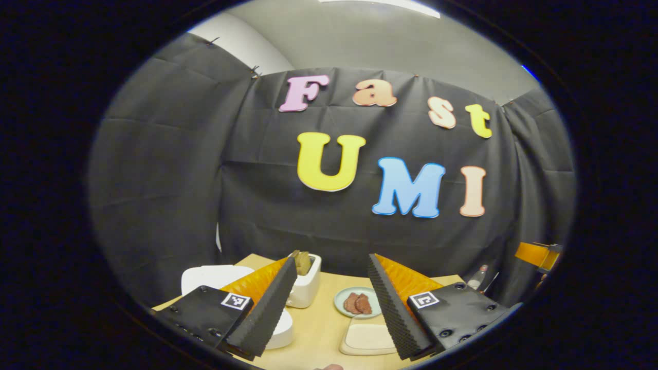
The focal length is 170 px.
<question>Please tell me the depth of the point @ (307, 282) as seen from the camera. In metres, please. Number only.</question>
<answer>0.456</answer>
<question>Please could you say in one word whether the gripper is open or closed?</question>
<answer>Open</answer>
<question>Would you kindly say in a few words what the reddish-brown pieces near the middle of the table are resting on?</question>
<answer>A pale green plate</answer>
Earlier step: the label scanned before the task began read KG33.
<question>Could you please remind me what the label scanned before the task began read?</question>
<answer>The label read KG33.</answer>
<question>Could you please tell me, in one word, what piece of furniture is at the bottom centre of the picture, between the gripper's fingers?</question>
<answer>Table</answer>
